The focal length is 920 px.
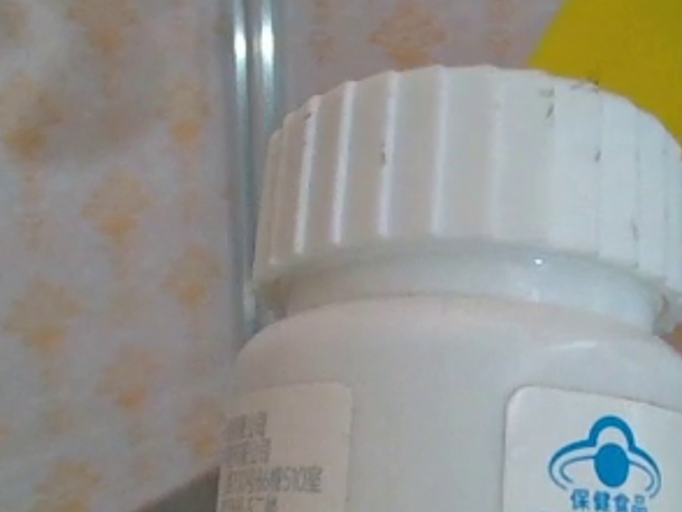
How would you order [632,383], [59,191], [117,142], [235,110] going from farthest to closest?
[235,110] → [117,142] → [59,191] → [632,383]

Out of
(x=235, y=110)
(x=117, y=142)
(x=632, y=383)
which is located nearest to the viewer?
(x=632, y=383)

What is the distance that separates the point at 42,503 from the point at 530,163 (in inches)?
23.84

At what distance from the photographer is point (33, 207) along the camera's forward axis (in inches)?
23.45

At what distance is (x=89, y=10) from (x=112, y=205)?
125mm

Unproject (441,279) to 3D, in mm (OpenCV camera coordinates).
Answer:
(8, 2, 71)

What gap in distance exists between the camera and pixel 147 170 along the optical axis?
2.222 feet

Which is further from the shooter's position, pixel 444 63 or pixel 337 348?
pixel 444 63

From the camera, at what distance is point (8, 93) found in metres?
0.575

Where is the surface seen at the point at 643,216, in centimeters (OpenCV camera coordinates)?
(2.5, -0.3, 7.5)

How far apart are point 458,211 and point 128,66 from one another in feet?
2.025

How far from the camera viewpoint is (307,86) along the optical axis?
738mm

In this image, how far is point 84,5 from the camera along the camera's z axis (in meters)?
0.619

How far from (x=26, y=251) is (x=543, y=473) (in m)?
0.569

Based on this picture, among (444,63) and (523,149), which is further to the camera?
(444,63)

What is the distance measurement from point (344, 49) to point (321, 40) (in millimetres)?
22

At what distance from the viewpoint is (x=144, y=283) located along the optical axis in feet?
2.239

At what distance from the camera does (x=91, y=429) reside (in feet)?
2.119

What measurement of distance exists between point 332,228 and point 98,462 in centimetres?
62.2

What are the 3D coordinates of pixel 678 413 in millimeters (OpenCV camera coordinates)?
(27, 13, 70)

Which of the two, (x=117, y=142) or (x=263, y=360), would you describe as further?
(x=117, y=142)

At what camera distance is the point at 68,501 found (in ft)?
2.073

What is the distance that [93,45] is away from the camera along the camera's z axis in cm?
62.8
